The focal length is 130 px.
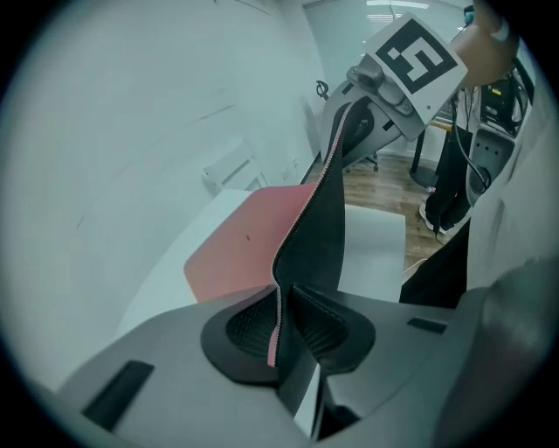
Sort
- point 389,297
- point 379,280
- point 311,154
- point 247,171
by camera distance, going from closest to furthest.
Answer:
1. point 389,297
2. point 379,280
3. point 247,171
4. point 311,154

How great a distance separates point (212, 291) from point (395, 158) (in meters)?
2.42

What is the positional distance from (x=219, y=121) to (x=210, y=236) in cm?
66.3

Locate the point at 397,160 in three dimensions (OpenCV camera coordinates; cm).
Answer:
(167.1, -88.2, 141.1)

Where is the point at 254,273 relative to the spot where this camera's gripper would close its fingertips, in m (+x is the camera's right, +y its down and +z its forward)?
(-0.055, 0.039, 0.116)

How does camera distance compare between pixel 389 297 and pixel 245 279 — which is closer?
pixel 389 297

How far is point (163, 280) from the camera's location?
29.0 centimetres

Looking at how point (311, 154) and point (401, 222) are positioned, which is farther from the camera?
point (311, 154)

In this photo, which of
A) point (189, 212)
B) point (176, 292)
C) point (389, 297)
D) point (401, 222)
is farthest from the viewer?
point (189, 212)

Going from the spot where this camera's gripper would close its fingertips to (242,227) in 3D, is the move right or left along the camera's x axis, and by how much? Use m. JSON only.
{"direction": "left", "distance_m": 0.101}

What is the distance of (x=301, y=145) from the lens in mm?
1427

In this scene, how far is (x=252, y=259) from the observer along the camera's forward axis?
246 millimetres

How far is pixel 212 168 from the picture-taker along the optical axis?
0.58 meters

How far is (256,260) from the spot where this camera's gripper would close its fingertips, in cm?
14.5

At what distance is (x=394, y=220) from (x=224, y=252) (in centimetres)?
35.6

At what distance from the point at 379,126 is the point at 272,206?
27.0cm

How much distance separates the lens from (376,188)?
1.23m

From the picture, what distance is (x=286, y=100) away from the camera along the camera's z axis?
101.0 cm

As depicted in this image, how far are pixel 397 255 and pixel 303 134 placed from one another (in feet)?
5.52

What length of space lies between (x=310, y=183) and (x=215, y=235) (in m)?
1.52

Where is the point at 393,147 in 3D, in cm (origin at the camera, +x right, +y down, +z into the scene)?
(168.3, -112.0, 145.2)

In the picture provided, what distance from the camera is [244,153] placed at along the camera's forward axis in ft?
2.37

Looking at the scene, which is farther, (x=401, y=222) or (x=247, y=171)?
(x=247, y=171)

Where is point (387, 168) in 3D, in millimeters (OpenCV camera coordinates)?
(1394, -705, 1378)

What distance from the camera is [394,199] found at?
3.503 feet

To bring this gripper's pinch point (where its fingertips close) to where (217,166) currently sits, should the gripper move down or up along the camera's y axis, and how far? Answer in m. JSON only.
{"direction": "up", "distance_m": 0.334}

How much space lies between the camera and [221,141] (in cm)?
62.4
